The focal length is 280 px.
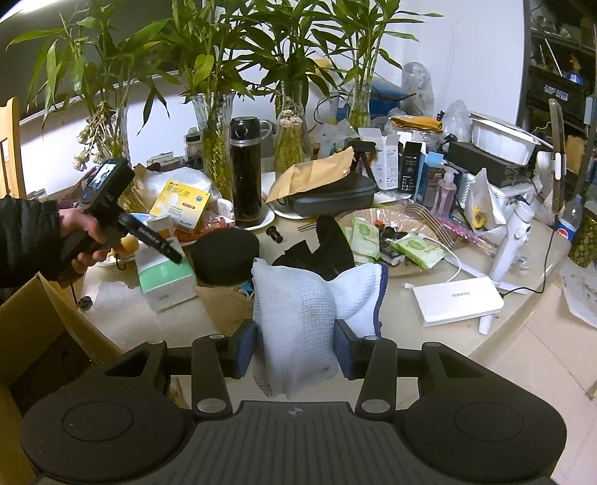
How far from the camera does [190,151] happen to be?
94.2 centimetres

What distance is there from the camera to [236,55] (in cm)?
56.6

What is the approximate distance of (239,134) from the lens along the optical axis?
49.4cm

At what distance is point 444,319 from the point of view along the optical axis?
0.38m

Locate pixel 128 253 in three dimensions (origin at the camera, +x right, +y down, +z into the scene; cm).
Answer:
(-33.4, -1.1, 48.8)

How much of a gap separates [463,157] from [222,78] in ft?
2.20

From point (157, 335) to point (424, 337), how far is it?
411 mm

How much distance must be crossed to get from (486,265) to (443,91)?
1.17 meters

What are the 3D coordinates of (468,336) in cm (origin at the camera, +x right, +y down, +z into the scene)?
(28.1, 12.6, 38.0)

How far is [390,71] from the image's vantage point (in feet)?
3.91

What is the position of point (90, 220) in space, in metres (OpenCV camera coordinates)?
(-0.286, -0.054, 0.309)

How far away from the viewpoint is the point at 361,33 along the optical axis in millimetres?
624

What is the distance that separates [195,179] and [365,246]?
0.43 m

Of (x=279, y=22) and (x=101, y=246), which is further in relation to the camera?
(x=279, y=22)

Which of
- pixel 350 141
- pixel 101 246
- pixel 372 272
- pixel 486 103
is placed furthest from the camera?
pixel 486 103

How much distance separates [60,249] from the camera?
29.7cm

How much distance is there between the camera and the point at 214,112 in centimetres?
56.6

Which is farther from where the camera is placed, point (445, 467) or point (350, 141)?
point (350, 141)

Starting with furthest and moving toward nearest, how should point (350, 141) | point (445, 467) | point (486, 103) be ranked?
point (486, 103)
point (350, 141)
point (445, 467)

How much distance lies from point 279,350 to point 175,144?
3.815ft

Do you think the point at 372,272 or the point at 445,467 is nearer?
the point at 445,467

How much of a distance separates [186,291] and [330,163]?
1.328 feet

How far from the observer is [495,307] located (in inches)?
14.66
